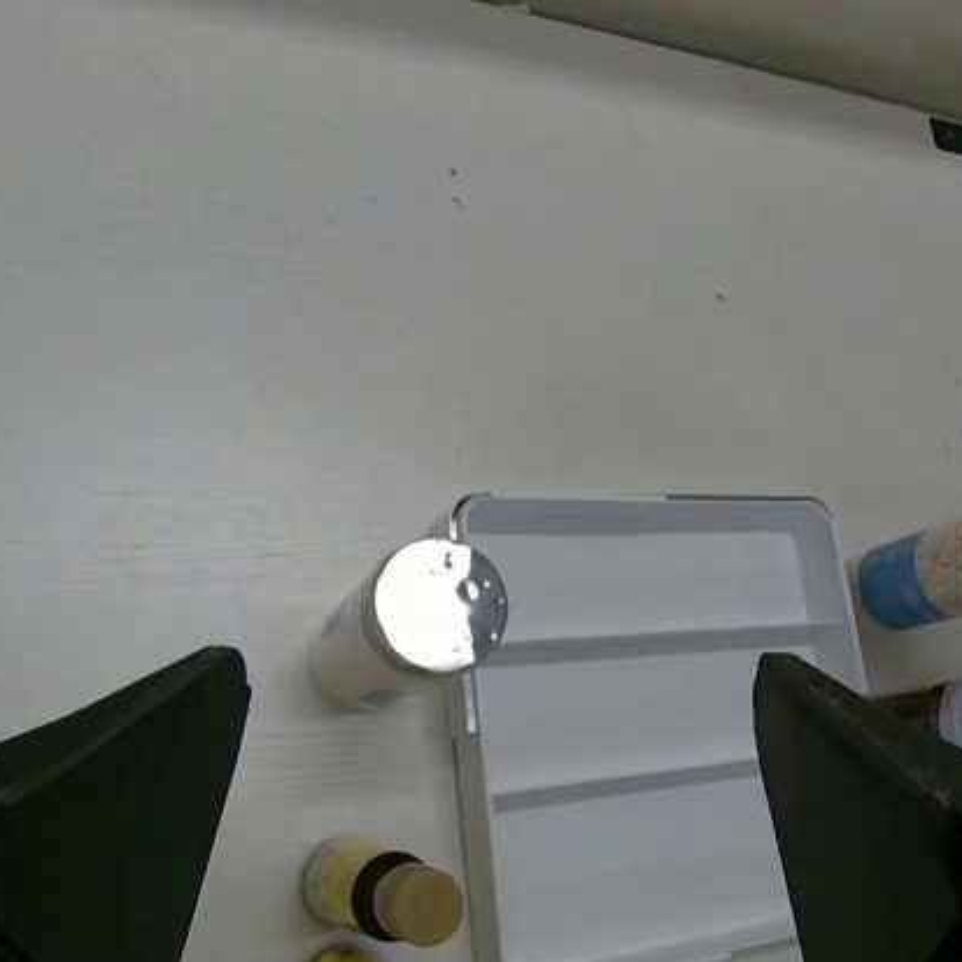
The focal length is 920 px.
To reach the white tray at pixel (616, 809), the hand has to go right.
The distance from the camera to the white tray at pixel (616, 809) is 54.0 cm.
